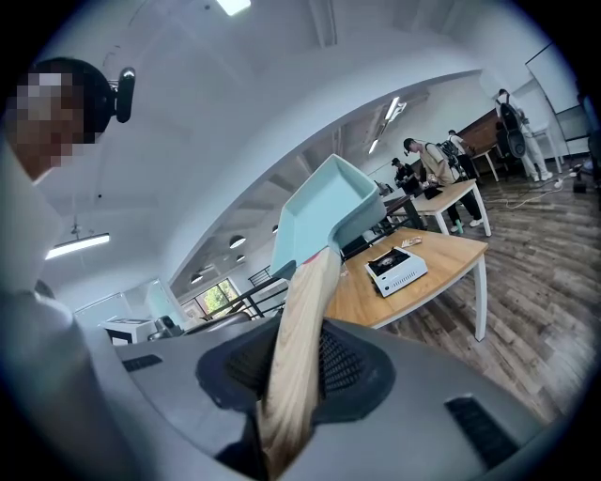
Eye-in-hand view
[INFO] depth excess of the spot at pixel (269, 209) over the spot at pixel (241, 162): 15.3 feet
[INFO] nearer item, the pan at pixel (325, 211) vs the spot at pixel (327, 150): the pan at pixel (325, 211)
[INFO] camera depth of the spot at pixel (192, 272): 15.5 feet
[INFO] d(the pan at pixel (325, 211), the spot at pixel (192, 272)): 20.8 feet
